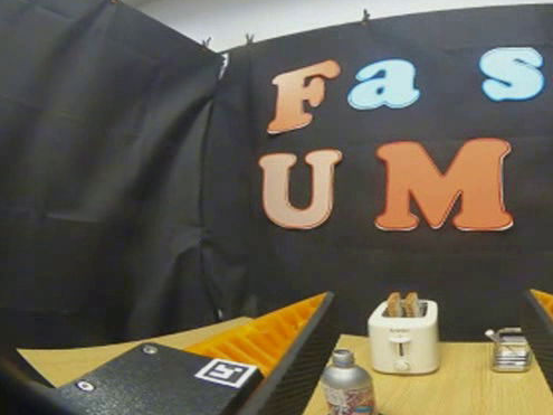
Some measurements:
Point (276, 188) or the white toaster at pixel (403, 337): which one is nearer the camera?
white toaster at pixel (403, 337)

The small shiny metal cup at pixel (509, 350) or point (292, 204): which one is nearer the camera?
small shiny metal cup at pixel (509, 350)

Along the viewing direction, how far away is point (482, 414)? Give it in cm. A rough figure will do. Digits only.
44

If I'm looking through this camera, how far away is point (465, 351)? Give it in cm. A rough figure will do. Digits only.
71

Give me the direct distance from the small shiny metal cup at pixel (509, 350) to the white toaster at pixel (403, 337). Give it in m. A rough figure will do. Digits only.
0.22

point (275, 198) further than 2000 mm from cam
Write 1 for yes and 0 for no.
0

